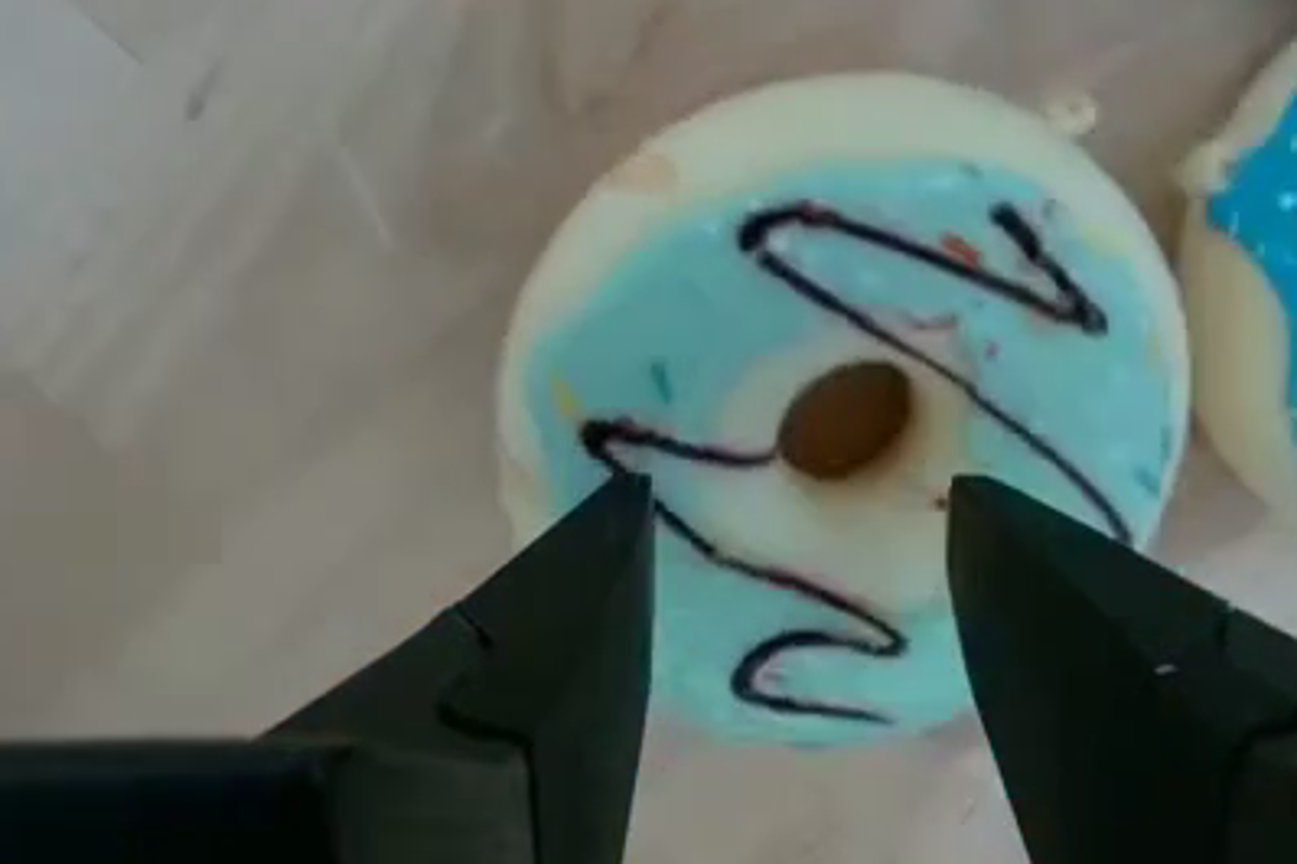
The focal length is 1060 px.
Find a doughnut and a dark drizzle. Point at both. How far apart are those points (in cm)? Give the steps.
Doughnut: at (855, 311), depth ~ 11.6 cm
Dark drizzle: at (1063, 301), depth ~ 11.9 cm
Gap in the image plane ~ 2.4 cm
Depth gap = 11.9 - 11.6 = 0.3 cm
Straight-line distance = sqrt(gap in the image plane**2 + depth gap**2) = sqrt(2.4**2 + 0.3**2) = 2.4 cm
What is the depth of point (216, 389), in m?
0.137
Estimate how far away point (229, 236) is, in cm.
13.1
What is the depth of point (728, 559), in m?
0.123
